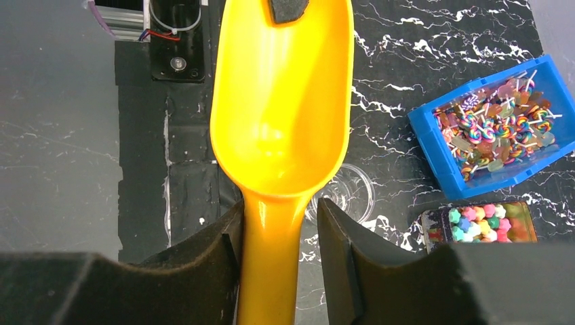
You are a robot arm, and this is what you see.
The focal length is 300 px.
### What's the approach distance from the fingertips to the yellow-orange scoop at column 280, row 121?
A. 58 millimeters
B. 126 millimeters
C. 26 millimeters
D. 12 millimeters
C

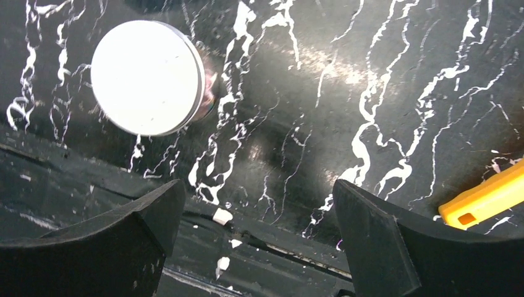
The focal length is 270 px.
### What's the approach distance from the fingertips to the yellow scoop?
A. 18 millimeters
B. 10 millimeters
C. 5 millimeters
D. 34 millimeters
D

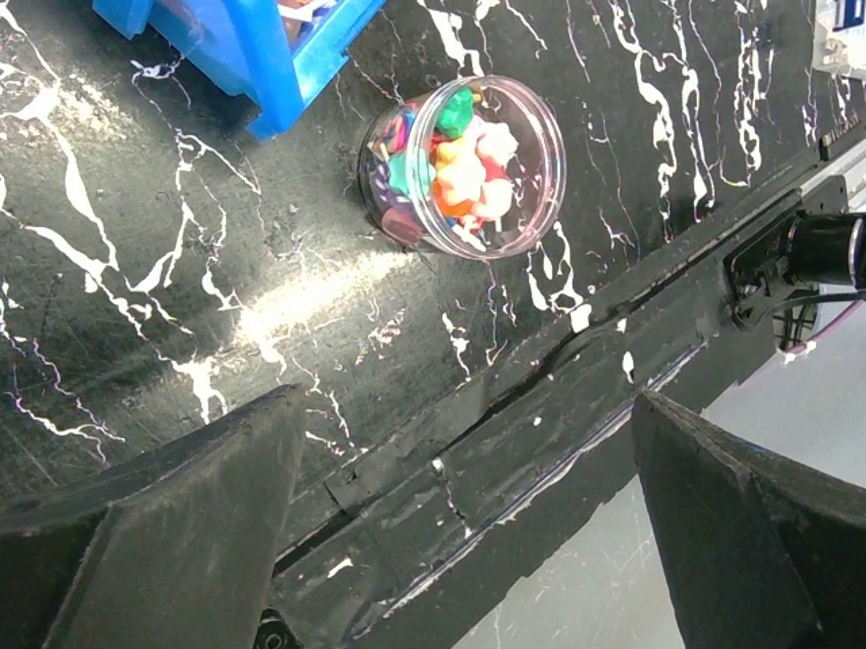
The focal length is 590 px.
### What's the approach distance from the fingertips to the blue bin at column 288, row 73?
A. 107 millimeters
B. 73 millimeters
A

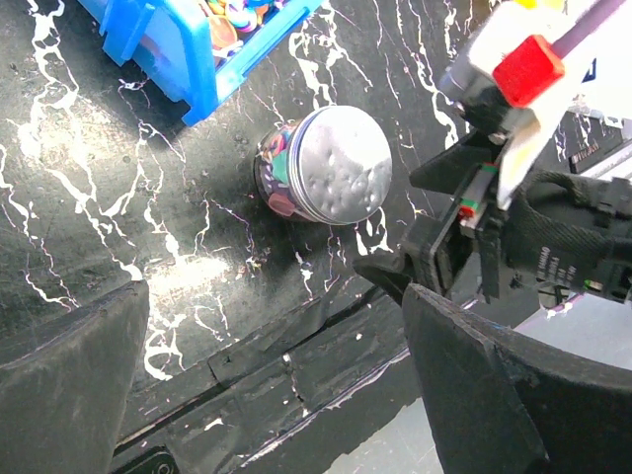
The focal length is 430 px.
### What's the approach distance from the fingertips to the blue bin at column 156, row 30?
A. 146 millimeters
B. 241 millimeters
A

